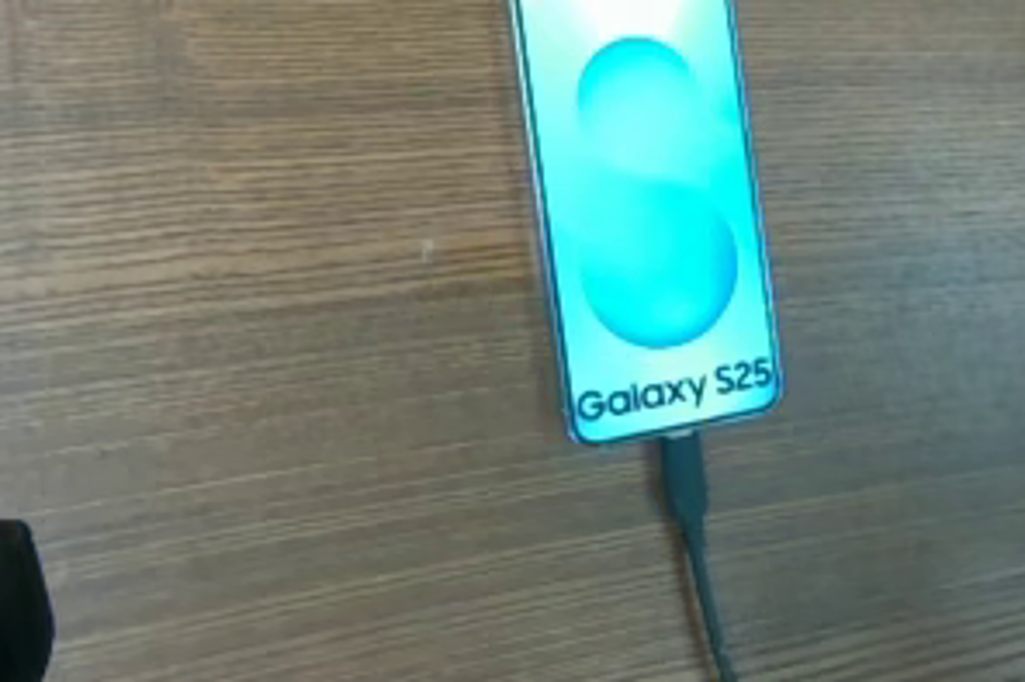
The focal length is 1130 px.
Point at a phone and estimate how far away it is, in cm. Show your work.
Position in the image: (625, 22)
Endpoints: (539, 205), (751, 176)
Size in pixels = √((751 - 539)² + (205 - 176)²) = 214 px
True size ≈ 6.9 cm
Depth = focal length · true size / size in pixels = 1130 · 6.9 / 214 = 36.4 cm
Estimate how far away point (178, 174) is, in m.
0.31
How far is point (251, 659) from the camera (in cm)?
30.6
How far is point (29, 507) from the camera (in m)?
0.29
